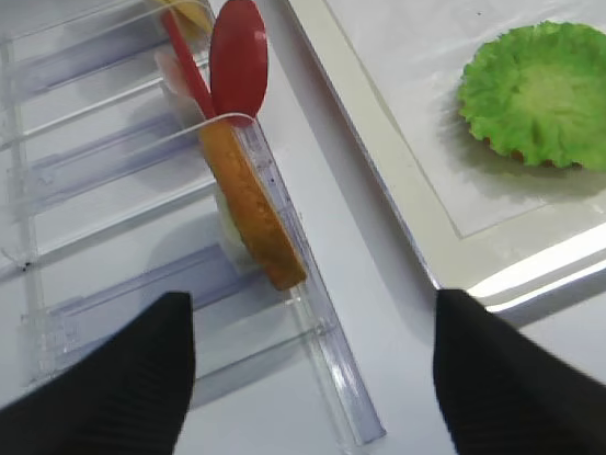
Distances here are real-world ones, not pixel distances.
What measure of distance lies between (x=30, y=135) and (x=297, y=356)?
0.273m

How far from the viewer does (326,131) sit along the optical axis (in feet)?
1.225

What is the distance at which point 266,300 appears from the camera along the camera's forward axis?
0.327 meters

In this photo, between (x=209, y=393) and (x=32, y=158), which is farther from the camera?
(x=32, y=158)

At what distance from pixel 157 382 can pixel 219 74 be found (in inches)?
11.74

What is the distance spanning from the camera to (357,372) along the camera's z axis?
30.0 cm

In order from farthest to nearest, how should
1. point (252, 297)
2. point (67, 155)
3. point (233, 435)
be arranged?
point (67, 155)
point (252, 297)
point (233, 435)

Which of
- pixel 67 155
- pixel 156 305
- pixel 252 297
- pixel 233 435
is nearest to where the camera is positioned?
pixel 156 305

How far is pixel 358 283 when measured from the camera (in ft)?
1.057

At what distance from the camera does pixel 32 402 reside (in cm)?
7.6

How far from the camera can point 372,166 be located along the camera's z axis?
0.327 metres

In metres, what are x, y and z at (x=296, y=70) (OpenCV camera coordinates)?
(-0.005, -0.119, 0.402)

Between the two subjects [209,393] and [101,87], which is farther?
[101,87]

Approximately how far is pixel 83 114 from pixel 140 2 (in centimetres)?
12.0

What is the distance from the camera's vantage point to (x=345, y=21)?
0.411 m

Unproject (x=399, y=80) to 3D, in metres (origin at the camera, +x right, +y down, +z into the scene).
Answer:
(0.069, -0.105, 0.377)

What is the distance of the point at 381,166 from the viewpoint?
35.0cm

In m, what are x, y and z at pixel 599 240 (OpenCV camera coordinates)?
(0.169, 0.007, 0.306)

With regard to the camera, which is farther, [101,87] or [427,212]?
[101,87]

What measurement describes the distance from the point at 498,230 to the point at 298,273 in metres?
0.126

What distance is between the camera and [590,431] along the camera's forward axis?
6.5 centimetres

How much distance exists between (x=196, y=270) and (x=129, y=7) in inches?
10.29

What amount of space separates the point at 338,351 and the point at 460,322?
0.699ft
